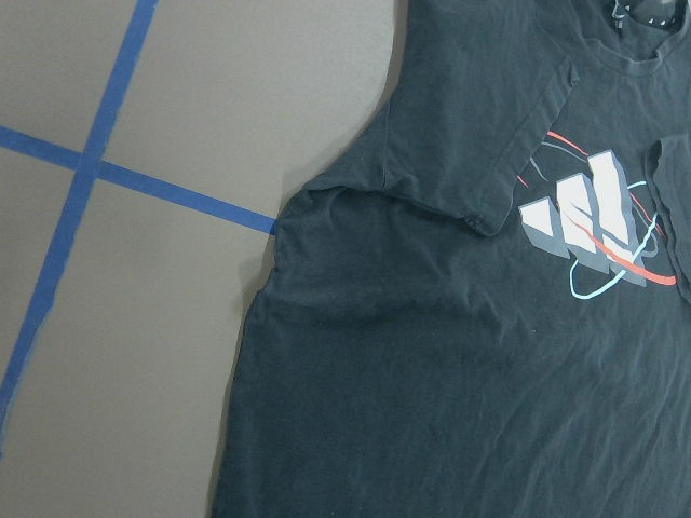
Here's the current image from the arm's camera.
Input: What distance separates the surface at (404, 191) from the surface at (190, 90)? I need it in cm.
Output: 14.8 cm
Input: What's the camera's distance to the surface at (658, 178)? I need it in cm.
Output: 48.1 cm
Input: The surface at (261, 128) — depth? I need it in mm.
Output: 307 mm
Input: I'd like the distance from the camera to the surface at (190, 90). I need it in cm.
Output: 28.9 cm
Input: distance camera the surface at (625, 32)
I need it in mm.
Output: 479 mm
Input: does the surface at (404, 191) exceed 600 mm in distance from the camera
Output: no
